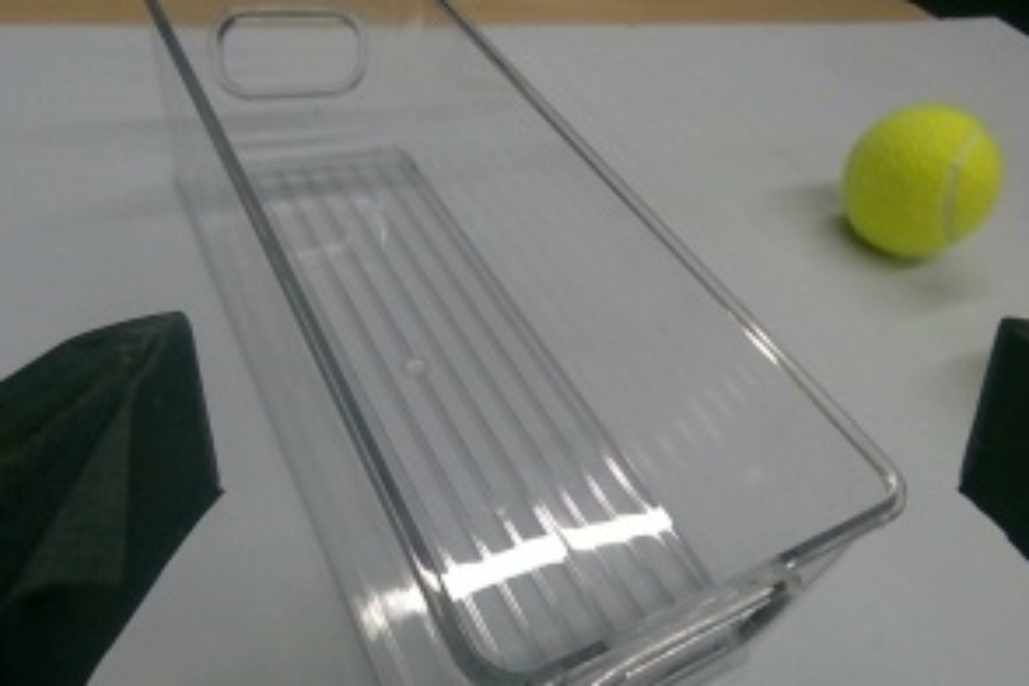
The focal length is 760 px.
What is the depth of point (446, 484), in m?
0.219
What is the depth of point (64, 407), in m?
0.064
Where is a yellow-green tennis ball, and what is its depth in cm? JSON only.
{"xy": [922, 180], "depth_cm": 32.1}
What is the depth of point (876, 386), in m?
0.293
